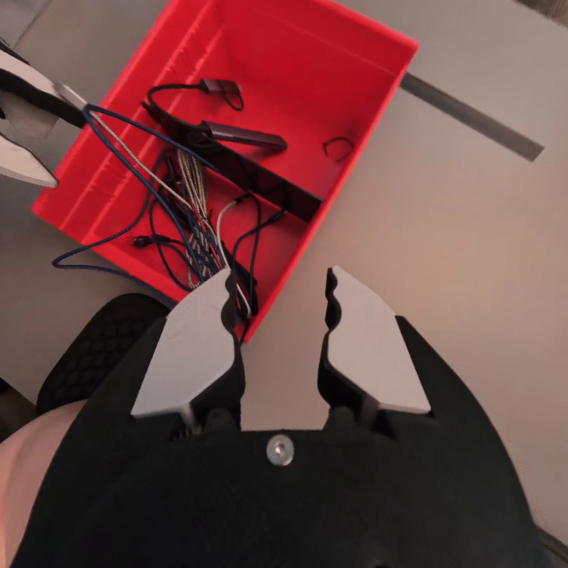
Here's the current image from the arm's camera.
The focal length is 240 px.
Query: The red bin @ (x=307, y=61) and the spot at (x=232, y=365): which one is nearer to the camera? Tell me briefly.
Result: It looks like the spot at (x=232, y=365) is nearer.
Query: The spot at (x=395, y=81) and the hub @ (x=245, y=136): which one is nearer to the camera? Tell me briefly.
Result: It looks like the spot at (x=395, y=81) is nearer.
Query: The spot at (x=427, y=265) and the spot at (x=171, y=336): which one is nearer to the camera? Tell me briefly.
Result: It looks like the spot at (x=171, y=336) is nearer.
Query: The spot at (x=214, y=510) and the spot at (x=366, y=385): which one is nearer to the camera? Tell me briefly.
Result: It looks like the spot at (x=214, y=510) is nearer.
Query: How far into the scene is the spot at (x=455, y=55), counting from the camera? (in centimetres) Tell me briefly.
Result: That's 30.4 cm.
